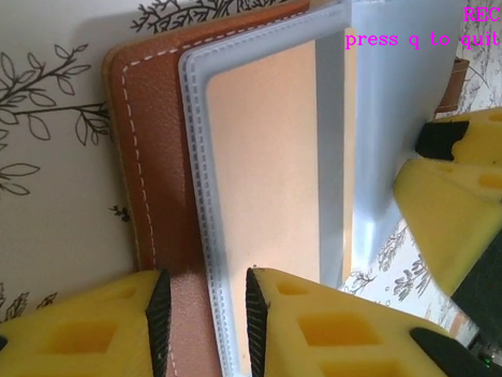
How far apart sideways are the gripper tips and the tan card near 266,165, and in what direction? 1.4 cm to the right.
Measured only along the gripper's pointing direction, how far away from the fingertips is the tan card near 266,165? 1.7 cm.
